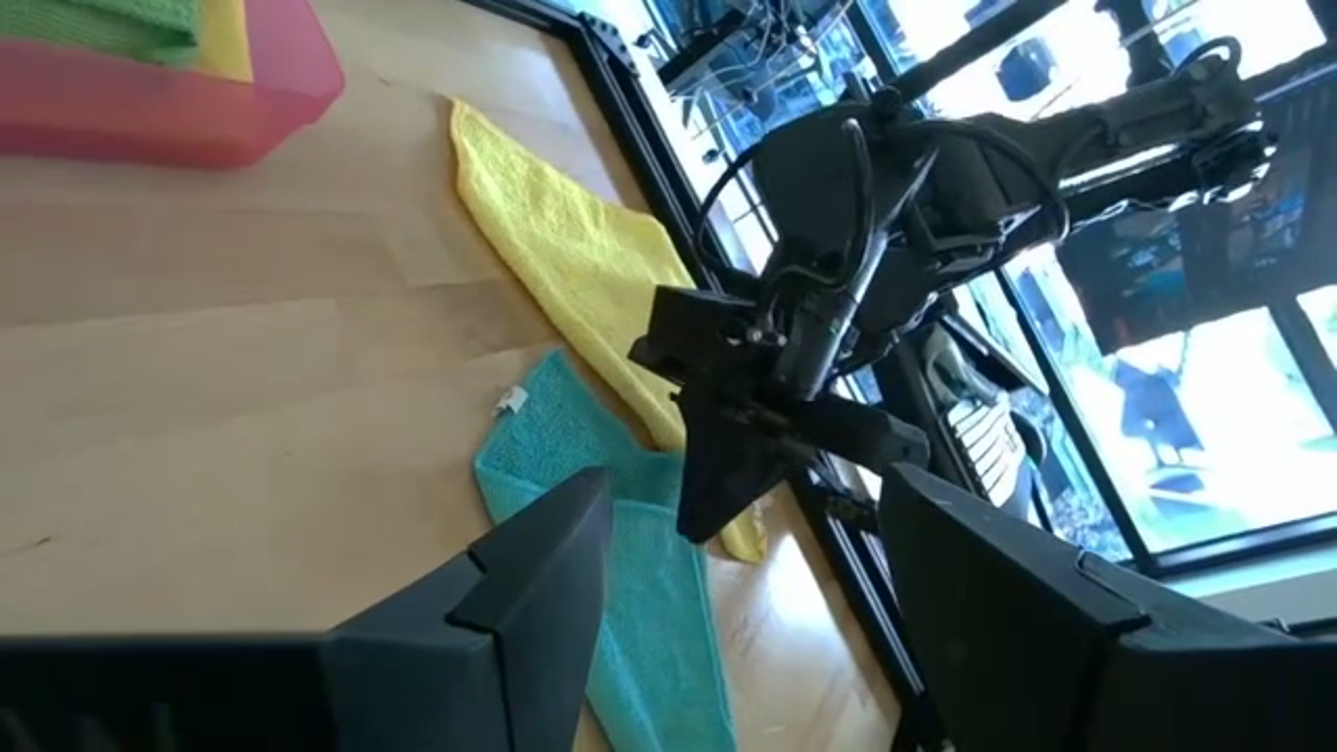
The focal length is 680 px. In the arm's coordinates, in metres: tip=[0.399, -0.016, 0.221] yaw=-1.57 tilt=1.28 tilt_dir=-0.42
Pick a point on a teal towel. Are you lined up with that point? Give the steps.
Teal towel: pixel (657, 677)
Where the gripper would land, going straight down: (132, 723)
Gap right in the image ≈ 0.235 m
Gap up in the image ≈ 0.070 m
Image right, in the arm's axes = (cos(yaw), sin(yaw)) = (cos(-1.57), sin(-1.57)) = (0.001, -1.000)
Image up, in the arm's axes = (-sin(yaw), cos(yaw)) = (1.000, 0.001)
Move = gap right * image right + gap up * image up = 0.235 * (0.001, -1.000) + 0.070 * (1.000, 0.001) = (0.070, -0.235) m
Target = tip + move = (0.399, -0.016) + (0.070, -0.235) = (0.469, -0.251) m
Distance to move = sqrt(0.070^2 + (-0.235)^2) = 0.245 m
Lined up (within 0.02 m)? 0.245 >= 0.02, so no
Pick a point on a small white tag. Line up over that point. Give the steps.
Small white tag: pixel (512, 400)
Where the gripper would land, going straight down: (132, 723)
Gap right in the image ≈ 0.106 m
Gap up in the image ≈ 0.196 m
Image right, in the arm's axes = (cos(yaw), sin(yaw)) = (cos(-1.57), sin(-1.57)) = (0.001, -1.000)
Image up, in the arm's axes = (-sin(yaw), cos(yaw)) = (1.000, 0.001)
Move = gap right * image right + gap up * image up = 0.106 * (0.001, -1.000) + 0.196 * (1.000, 0.001) = (0.196, -0.106) m
Target = tip + move = (0.399, -0.016) + (0.196, -0.106) = (0.595, -0.122) m
Distance to move = sqrt(0.196^2 + (-0.106)^2) = 0.223 m
Lined up before moving (within 0.02 m)? 0.223 >= 0.02, so no
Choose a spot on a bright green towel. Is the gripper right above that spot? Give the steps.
Bright green towel: pixel (147, 30)
Where the gripper would land, going straight down: (132, 723)
Gap right in the image ≈ -0.118 m (measured parallel to the ground, though from here the point appears right of the landing spot)
Gap up in the image ≈ 0.204 m
Image right, in the arm's axes = (cos(yaw), sin(yaw)) = (cos(-1.57), sin(-1.57)) = (0.001, -1.000)
Image up, in the arm's axes = (-sin(yaw), cos(yaw)) = (1.000, 0.001)
Move = gap right * image right + gap up * image up = -0.118 * (0.001, -1.000) + 0.204 * (1.000, 0.001) = (0.204, 0.118) m
Target = tip + move = (0.399, -0.016) + (0.204, 0.118) = (0.603, 0.102) m
Distance to move = sqrt(0.204^2 + 0.118^2) = 0.236 m
Lined up (within 0.02 m)? 0.236 >= 0.02, so no
